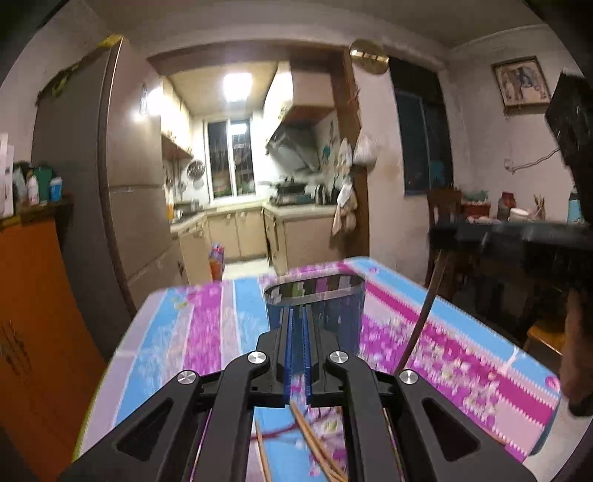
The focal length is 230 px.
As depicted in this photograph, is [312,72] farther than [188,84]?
No

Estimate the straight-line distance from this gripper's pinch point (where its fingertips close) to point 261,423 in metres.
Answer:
0.224

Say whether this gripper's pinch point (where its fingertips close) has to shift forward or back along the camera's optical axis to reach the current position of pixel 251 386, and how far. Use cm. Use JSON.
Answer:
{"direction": "back", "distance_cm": 6.1}

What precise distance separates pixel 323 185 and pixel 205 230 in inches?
62.88

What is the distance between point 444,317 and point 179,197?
3503 mm

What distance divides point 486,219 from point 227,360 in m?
1.572

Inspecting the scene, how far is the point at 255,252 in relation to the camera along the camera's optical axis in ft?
10.588

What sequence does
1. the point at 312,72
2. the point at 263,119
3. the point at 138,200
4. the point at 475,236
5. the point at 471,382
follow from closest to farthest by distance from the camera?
the point at 475,236, the point at 471,382, the point at 138,200, the point at 312,72, the point at 263,119

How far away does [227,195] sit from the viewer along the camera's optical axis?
11.308ft

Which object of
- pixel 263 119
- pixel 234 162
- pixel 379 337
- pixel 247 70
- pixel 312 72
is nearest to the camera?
pixel 379 337

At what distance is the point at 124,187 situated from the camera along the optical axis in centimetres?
68.4

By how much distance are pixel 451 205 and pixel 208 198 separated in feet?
10.476

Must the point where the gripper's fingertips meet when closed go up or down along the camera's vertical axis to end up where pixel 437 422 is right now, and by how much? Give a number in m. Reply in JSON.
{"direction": "down", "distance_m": 0.019}

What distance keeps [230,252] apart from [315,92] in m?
2.348

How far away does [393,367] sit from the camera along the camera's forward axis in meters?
0.311

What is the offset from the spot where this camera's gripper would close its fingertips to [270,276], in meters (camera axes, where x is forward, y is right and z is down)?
(0.584, -0.078, 0.041)

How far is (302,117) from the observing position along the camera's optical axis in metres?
1.865

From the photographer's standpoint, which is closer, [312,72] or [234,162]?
[312,72]

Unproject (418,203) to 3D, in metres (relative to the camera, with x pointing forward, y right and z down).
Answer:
(1.675, 1.019, -0.405)

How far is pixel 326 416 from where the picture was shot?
244 mm

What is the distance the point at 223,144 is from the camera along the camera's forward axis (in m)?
3.208

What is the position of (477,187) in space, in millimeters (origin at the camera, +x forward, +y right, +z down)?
(1682, 1820, -656)

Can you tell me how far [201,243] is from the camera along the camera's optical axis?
6.229 ft

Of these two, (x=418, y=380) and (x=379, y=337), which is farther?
(x=379, y=337)

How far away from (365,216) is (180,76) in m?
2.254

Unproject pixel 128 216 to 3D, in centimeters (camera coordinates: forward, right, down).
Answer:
(71.5, -65.8, -14.1)

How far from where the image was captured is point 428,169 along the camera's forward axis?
1.723 meters
